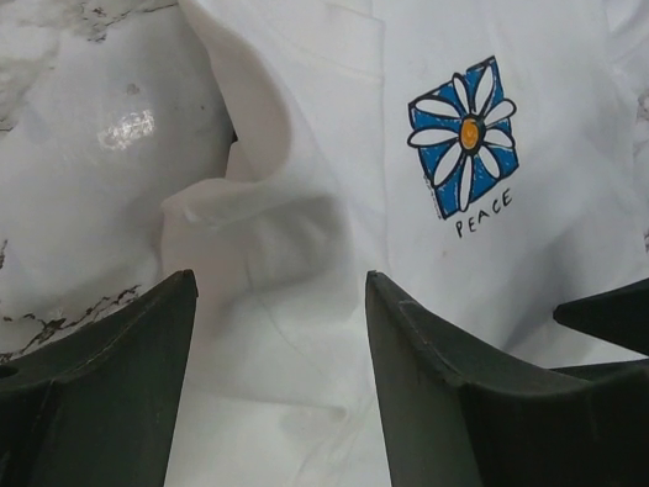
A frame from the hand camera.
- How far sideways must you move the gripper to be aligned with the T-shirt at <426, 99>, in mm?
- Right by 73 millimetres
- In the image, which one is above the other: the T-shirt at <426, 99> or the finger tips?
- The T-shirt at <426, 99>
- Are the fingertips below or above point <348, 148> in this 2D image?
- Below
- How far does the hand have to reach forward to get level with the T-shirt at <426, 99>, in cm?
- 13.1 centimetres
